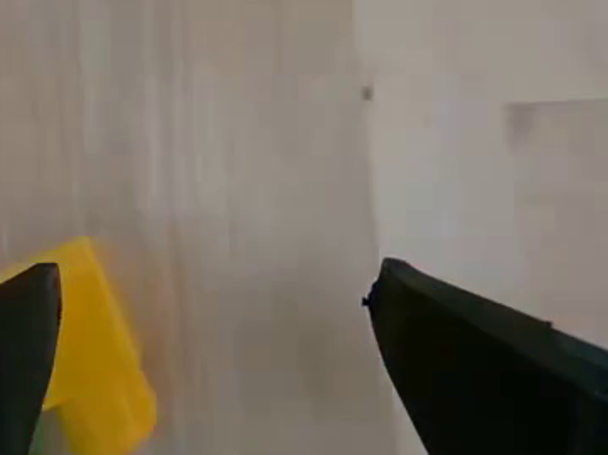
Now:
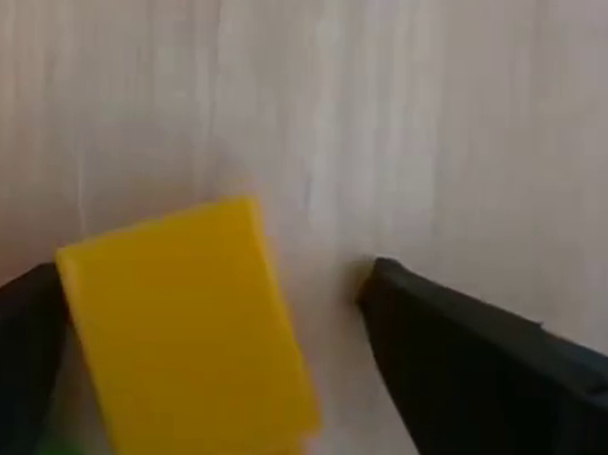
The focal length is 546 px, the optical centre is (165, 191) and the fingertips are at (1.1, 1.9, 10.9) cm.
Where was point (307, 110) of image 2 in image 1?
[143, 177]
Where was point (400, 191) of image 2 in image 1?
[207, 220]
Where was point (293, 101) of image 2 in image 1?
[134, 173]
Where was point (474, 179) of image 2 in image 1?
[253, 206]
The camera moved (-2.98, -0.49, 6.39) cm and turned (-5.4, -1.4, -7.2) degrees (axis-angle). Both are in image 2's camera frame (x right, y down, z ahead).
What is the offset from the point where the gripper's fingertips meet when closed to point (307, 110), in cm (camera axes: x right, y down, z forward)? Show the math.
Match in image 1: (143, 177)
Lens distortion: small
With the camera's turn undone = (143, 177) rotated by (5.4, 1.4, 7.2) degrees = (161, 124)
Parallax in x = 161 - 307 = -146 px
Pixels from centre = 161 - 165 = -4 px
Depth = (focal length · move right - pixels from centre · move ahead) / parallax = (546 · (-2.98) - (-4) · 6.39) / (-146) = (-1627.08 - (-25.56)) / (-146) = -1601.52 / (-146) = 11.0 cm
Right of the camera = (x - centre x) · depth / focal length = (307 - 165) · 11.0 / 546 = 2.9 cm
Down from the camera = (y - centre y) · depth / focal length = (110 - 191) · 11.0 / 546 = -1.6 cm
From the fingertips = (right, down, depth) - fingertips = (2.9, -1.6, 11.0) - (1.1, 1.9, 10.9) = (1.8, -3.5, 0.1) cm
Between the fingers? no
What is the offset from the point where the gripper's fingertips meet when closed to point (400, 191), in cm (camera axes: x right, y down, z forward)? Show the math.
Match in image 1: (207, 220)
Lens distortion: small
With the camera's turn undone = (207, 220) rotated by (5.4, 1.4, 7.2) degrees = (220, 175)
Parallax in x = 220 - 400 = -180 px
Pixels from centre = 220 - 165 = 55 px
Depth = (focal length · move right - pixels from centre · move ahead) / parallax = (546 · (-2.98) - 55 · 6.39) / (-180) = (-1627.08 - 351.45) / (-180) = -1978.53 / (-180) = 11.0 cm
Right of the camera = (x - centre x) · depth / focal length = (400 - 165) · 11.0 / 546 = 4.7 cm
Down from the camera = (y - centre y) · depth / focal length = (191 - 191) · 11.0 / 546 = 0.0 cm
From the fingertips = (right, down, depth) - fingertips = (4.7, 0.0, 11.0) - (1.1, 1.9, 10.9) = (3.6, -1.9, 0.1) cm
Between the fingers? maybe
